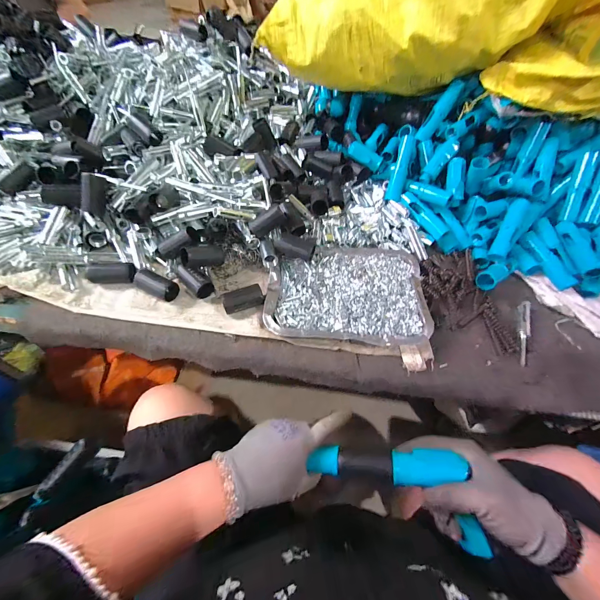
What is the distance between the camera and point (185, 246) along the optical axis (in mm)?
428

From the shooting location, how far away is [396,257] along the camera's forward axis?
0.50 meters

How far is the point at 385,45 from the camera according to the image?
522mm

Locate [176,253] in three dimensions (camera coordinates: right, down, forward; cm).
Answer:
(-19.6, -7.5, 44.8)

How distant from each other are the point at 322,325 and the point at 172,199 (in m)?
0.34

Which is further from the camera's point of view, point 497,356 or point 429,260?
point 429,260

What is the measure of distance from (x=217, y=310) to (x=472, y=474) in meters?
0.39

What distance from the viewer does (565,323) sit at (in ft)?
1.54

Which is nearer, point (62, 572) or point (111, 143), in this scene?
point (62, 572)

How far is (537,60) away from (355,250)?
17.41 inches

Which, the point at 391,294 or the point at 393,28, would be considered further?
the point at 393,28

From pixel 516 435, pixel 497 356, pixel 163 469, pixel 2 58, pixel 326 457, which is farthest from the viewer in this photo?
pixel 516 435

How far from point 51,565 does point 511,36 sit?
0.87 meters

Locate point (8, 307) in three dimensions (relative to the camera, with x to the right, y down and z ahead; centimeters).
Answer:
(-44.4, 1.2, 42.9)

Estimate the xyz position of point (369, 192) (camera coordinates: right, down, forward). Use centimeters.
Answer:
(15.5, -24.1, 62.6)

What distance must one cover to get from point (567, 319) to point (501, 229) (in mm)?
188

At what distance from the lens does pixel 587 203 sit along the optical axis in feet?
1.73

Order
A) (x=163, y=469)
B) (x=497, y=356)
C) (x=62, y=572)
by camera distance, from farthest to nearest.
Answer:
(x=497, y=356)
(x=163, y=469)
(x=62, y=572)

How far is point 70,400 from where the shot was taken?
2.382 feet

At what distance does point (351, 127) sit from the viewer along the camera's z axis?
2.230ft

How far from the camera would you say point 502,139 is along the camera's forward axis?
0.59 metres

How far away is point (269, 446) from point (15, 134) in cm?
78.2

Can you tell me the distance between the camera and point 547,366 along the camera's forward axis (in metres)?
0.41
